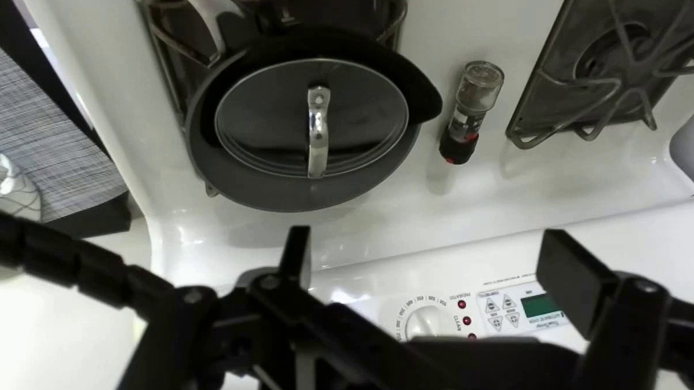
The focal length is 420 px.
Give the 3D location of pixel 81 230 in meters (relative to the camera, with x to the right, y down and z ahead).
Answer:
(-0.471, 0.063, 0.751)

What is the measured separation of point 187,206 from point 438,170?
32.9cm

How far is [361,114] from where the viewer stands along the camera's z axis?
375mm

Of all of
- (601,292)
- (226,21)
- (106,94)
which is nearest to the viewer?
(601,292)

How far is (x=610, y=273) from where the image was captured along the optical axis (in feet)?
0.417

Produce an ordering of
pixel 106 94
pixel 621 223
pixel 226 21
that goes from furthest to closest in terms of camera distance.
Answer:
1. pixel 621 223
2. pixel 106 94
3. pixel 226 21

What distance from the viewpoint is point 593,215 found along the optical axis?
24.89 inches

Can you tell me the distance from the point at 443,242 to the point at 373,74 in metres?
0.356

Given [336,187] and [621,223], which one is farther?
[621,223]

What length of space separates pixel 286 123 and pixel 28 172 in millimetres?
487

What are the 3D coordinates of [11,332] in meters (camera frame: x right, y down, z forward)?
(-0.536, 0.221, 0.674)

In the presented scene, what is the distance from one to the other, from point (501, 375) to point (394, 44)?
0.363m

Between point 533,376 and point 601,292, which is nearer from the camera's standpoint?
point 533,376

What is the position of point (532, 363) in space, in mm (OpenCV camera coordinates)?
(39, 35, 89)

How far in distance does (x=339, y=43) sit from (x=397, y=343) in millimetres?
250

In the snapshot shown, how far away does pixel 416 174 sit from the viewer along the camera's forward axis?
57.7cm

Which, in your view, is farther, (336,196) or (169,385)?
(336,196)

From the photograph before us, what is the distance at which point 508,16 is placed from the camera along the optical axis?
1.370 ft

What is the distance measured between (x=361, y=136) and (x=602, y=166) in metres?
0.443

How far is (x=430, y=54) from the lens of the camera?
16.96 inches

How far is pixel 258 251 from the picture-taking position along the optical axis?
594mm

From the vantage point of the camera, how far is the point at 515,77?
1.585 ft

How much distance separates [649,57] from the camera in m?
0.495
